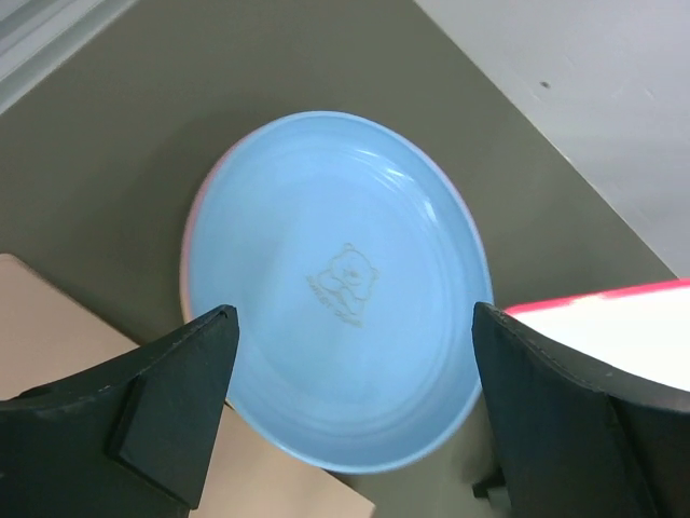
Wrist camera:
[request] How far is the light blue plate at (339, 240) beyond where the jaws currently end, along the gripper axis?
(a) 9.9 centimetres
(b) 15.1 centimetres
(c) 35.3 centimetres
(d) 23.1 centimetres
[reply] (a)
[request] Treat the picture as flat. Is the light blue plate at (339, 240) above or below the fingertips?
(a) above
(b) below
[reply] (a)
